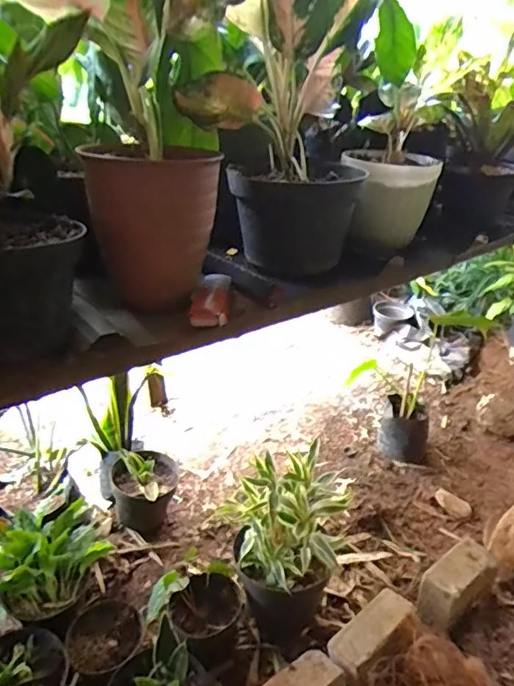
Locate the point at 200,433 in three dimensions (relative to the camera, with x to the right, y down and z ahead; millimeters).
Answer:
(-187, 302, 1673)

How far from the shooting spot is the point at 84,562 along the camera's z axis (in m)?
1.000

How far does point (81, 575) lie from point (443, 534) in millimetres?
878

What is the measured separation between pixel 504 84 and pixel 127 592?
154.4 centimetres

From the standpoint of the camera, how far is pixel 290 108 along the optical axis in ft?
2.392

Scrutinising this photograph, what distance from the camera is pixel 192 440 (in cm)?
166.0

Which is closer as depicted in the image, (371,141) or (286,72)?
(286,72)

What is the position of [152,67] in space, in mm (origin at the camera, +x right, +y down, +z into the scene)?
(-117, -307, 559)

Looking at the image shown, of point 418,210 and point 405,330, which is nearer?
point 418,210

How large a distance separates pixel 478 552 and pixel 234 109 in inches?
38.39

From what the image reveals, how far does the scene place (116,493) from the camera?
49.66 inches

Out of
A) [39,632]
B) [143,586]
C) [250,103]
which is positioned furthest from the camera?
[143,586]

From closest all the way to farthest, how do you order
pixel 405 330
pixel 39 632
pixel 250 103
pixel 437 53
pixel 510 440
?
pixel 250 103
pixel 39 632
pixel 437 53
pixel 510 440
pixel 405 330

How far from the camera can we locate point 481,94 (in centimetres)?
123.5

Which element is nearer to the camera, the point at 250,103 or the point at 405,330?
the point at 250,103

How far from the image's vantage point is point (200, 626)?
98.4 cm

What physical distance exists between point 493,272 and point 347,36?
160.7 cm

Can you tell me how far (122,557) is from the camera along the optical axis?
46.87 inches

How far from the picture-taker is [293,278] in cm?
84.0

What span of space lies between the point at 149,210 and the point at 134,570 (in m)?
0.891

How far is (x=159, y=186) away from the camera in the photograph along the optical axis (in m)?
0.622

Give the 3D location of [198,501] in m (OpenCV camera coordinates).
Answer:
(-0.160, 0.435, 1.380)

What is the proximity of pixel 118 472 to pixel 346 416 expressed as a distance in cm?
78.1
